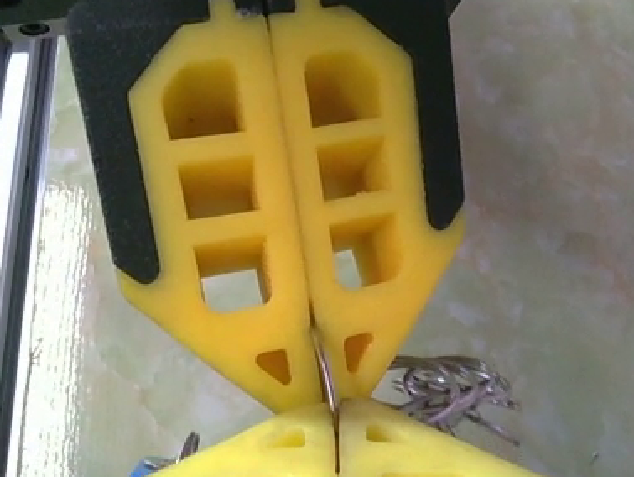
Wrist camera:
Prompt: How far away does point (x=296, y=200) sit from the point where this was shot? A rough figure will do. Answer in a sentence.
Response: I'd estimate 0.09m.

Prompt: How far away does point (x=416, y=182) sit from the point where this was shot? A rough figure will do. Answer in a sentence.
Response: I'd estimate 0.09m.

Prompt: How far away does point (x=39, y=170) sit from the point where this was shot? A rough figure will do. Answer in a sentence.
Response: I'd estimate 0.30m.

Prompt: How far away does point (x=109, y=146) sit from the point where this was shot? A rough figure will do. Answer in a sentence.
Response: I'd estimate 0.08m.

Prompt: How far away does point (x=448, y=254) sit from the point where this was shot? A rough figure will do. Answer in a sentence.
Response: I'd estimate 0.10m.

